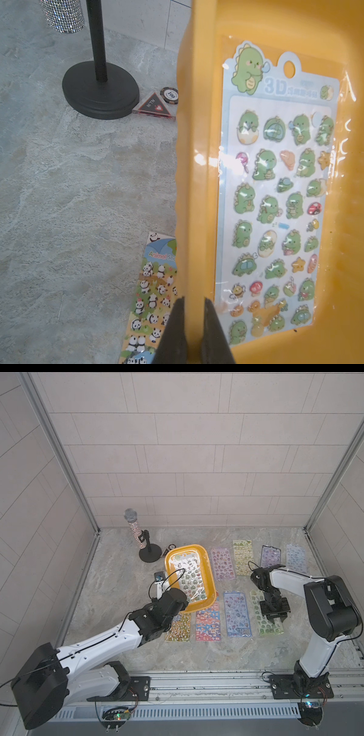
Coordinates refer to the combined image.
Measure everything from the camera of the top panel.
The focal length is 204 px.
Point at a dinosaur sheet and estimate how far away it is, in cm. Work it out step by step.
Position in the image: (276, 195)
Opposite edges: (270, 334), (283, 53)
Span in pixels = sqrt((283 - 270)**2 + (334 - 53)**2) = 281 px
Real span ~ 20.8 cm
Distance from the camera = focal length * real span / span in pixels = 204 * 20.8 / 281 = 15.1 cm
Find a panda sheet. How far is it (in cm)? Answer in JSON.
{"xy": [152, 300], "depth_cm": 20.9}
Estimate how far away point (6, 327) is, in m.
0.173
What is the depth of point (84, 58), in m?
0.347
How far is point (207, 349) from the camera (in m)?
0.061
